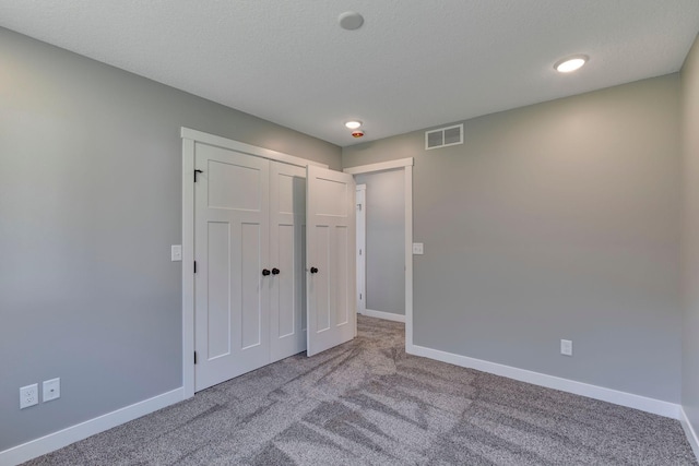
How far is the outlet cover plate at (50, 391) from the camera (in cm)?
190.4
